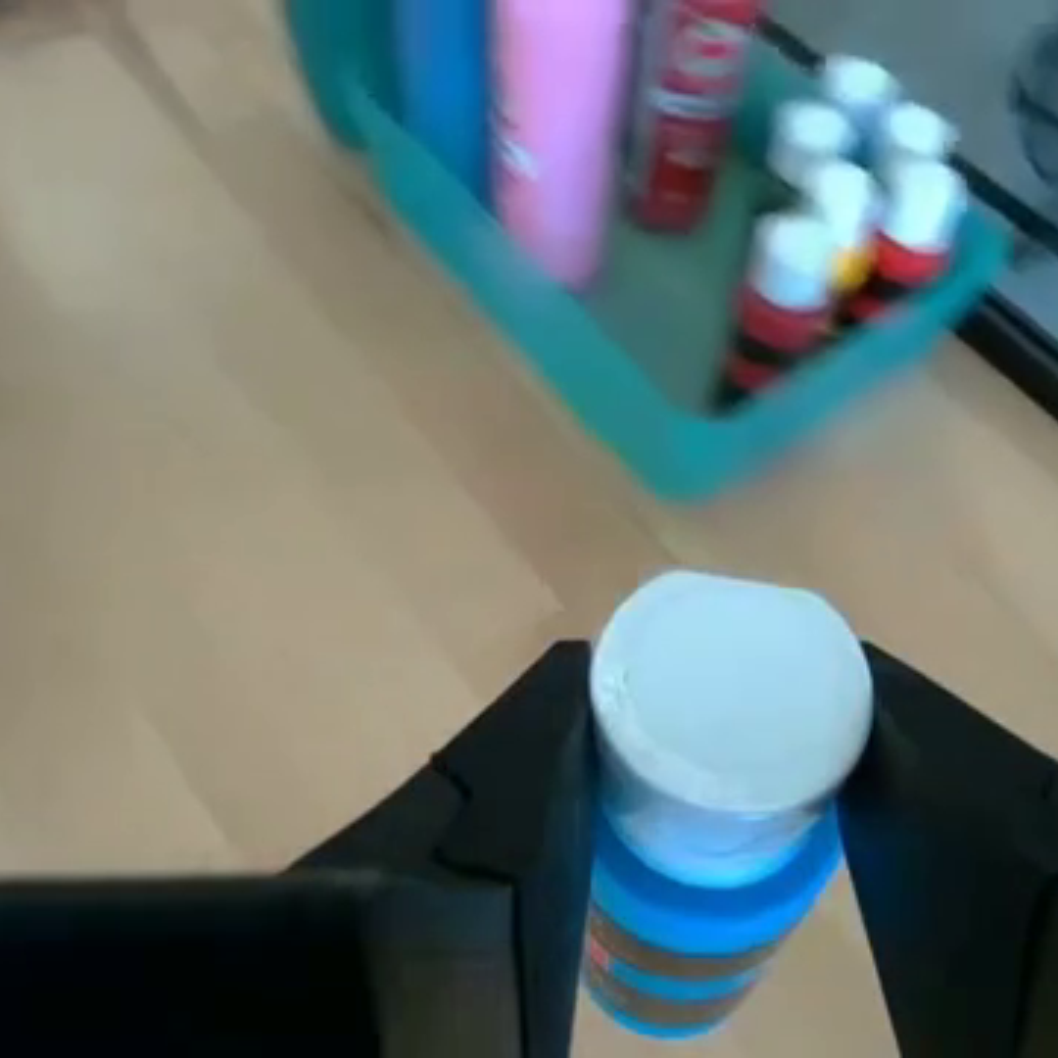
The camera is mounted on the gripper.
Question: From the camera's view, the space between the white cap at pixel (792, 268) and the pink bottle at pixel (542, 166) lies on which side of the white cap at pixel (792, 268), right or left?
Answer: Left.

Question: If you stood opposite the camera facing the lens, which side is the white cap at pixel (792, 268) on, right or left?
Answer: Left.

Question: From the camera's view, does putting your hand on the right side of the small blue bottle at pixel (456, 116) and pushing move the small blue bottle at pixel (456, 116) toward the red bottle at pixel (680, 119)?
Answer: No.

Question: Would sliding the red bottle at pixel (680, 119) leftward in the image start closing the horizontal gap to the small blue bottle at pixel (456, 116)?
Answer: Yes.

